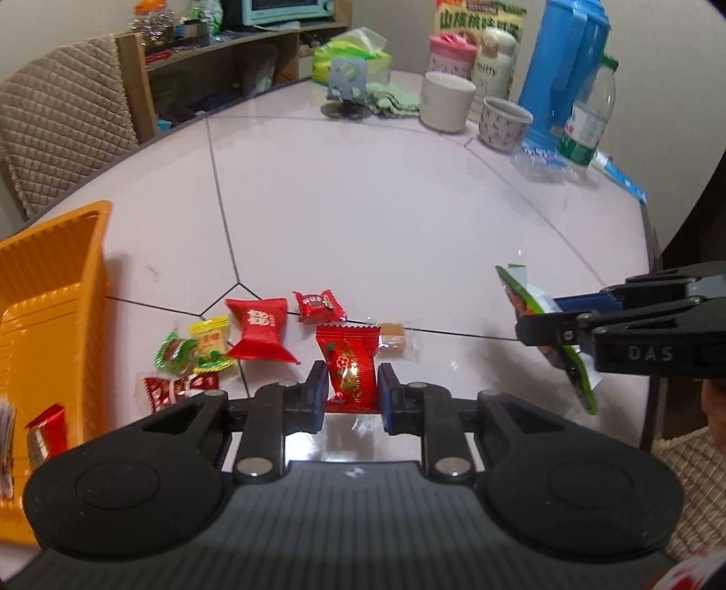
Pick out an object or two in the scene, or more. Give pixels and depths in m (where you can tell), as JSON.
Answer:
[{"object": "orange basket", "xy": [50, 318]}, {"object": "red candy packet", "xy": [352, 363], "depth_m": 0.152}, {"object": "water bottle", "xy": [588, 120]}, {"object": "white table", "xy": [363, 204], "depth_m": 0.357}, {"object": "blue container", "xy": [563, 68], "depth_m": 0.379}]

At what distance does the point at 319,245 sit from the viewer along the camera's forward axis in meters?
0.314

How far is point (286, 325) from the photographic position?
256 millimetres

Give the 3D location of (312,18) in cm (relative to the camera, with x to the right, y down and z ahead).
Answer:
(-16.8, -107.4, 103.2)

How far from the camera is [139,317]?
0.806 feet

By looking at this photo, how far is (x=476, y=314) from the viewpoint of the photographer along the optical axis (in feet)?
0.914

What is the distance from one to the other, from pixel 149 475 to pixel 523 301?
206 mm

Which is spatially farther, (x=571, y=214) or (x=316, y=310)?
(x=571, y=214)

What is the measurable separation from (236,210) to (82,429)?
266 millimetres

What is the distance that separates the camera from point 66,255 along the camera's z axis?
23.5 cm

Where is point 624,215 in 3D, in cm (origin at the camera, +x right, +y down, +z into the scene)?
(45.9, -12.1, 43.0)

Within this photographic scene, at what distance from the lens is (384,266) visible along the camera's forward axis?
0.997ft

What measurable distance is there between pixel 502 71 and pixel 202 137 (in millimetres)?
515

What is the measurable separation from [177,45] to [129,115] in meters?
0.266

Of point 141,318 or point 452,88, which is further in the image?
point 452,88

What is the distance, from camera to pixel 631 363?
105 mm

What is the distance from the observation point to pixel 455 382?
0.777 ft

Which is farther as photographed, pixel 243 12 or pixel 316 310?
pixel 243 12
